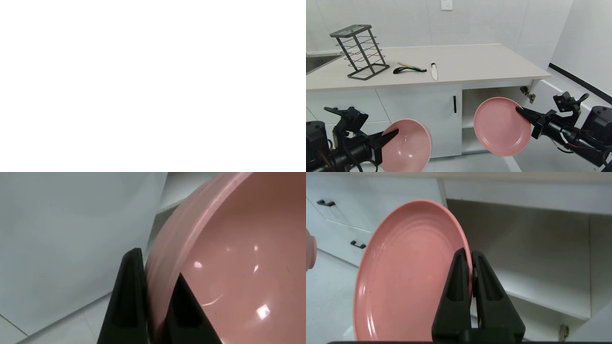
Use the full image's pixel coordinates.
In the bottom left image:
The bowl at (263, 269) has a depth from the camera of 17.2 centimeters.
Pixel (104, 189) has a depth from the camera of 37.5 centimeters.
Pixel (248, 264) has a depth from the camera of 16.9 centimeters.
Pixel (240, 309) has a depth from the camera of 17.2 centimeters.
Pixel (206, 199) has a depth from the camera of 9.5 centimeters.
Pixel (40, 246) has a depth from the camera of 36.9 centimeters.
